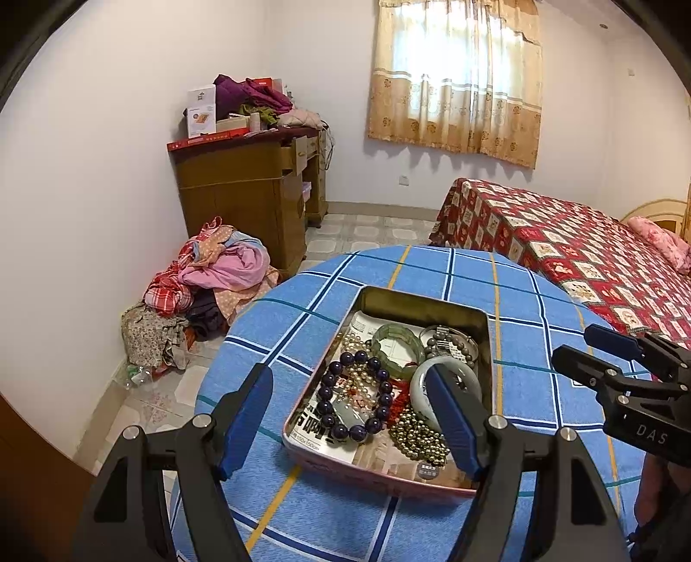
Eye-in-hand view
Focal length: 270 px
Query: How far away does pixel (455,336) sit from the point where this was shot in metres? Round it. Return JSON.
Result: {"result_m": 0.28}
Query: Please report the distance between the lens and the tin located at (486,346). Give it in metres. Round it. Return JSON.
Result: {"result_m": 0.24}
Query: From where the camera sits, does pixel (526,278) lie nearer than pixel (358,175)? Return JSON.
Result: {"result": true}
Query: how much further back is pixel (355,167) compared to pixel (238,114)
Give it in metres. Round it. Return JSON.
Result: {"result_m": 1.02}
Query: Estimate the camera's range to pixel (234,462). Give it in metres. Round it. Return JSON.
Result: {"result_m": 0.06}
